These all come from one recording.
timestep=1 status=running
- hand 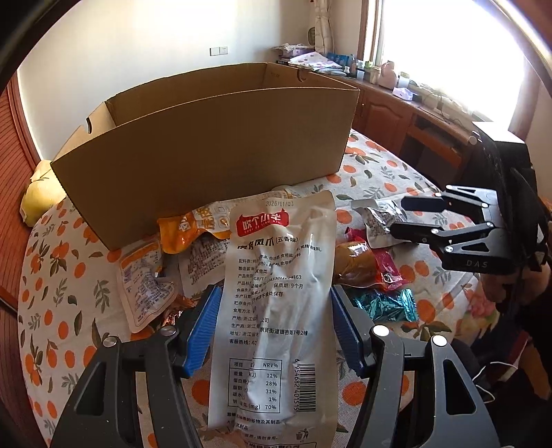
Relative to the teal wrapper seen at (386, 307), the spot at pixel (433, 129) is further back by 74.2 centimeters.
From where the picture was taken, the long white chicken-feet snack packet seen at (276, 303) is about 10.0 centimeters away.
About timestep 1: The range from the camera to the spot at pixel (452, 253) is 12.3 centimeters.
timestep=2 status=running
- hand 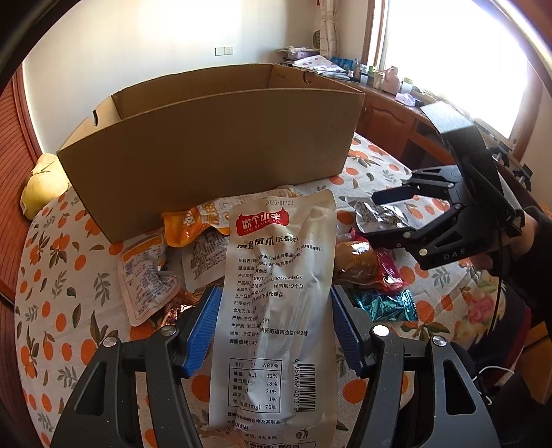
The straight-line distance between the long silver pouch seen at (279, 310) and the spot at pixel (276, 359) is 2.4 centimeters.
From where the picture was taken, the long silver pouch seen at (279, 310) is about 9.8 centimeters away.
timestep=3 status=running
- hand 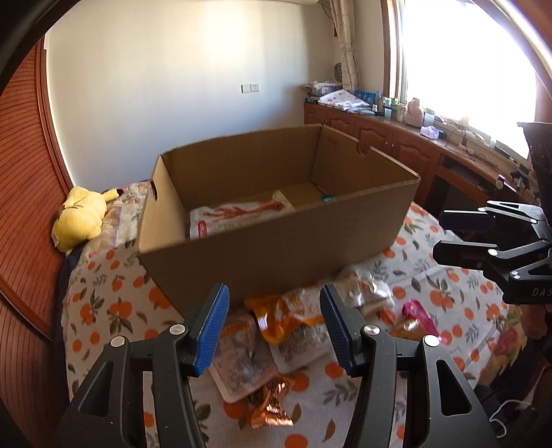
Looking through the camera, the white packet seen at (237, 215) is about 32.1 centimeters away.
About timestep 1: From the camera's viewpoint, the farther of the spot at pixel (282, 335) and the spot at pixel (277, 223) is the spot at pixel (277, 223).
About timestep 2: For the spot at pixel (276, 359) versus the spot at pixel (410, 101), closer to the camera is the spot at pixel (276, 359).
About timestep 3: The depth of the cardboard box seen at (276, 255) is 18.4 centimeters.
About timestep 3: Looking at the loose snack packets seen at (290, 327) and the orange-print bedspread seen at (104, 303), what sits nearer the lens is the loose snack packets.
